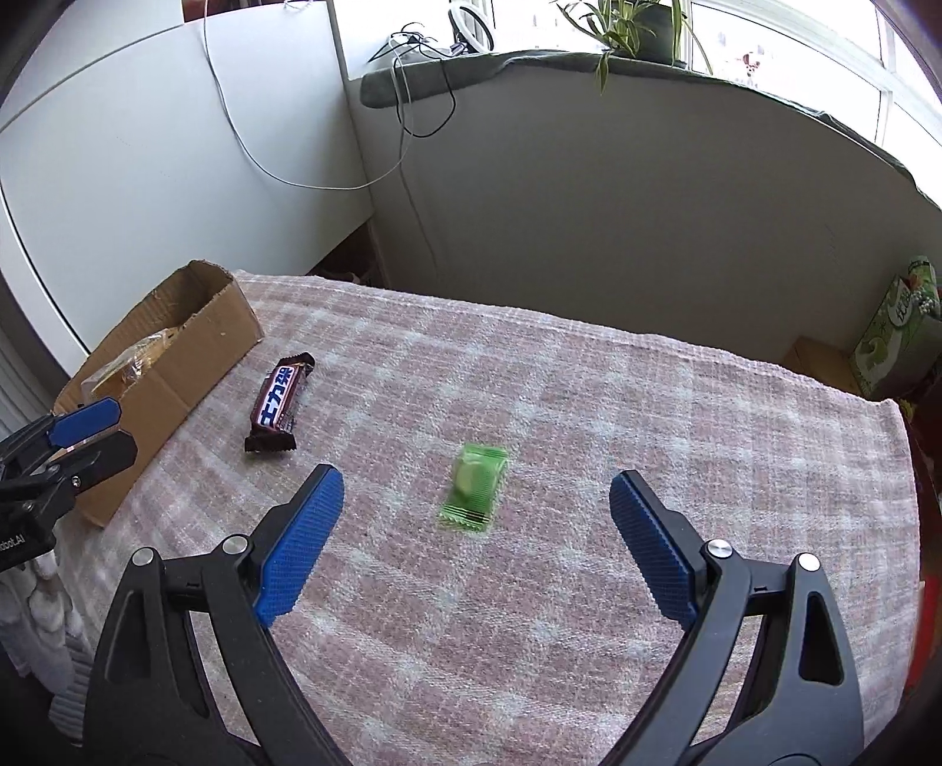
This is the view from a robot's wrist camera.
> Width of the green packet greater than 4.5 cm? Return a boolean.
false
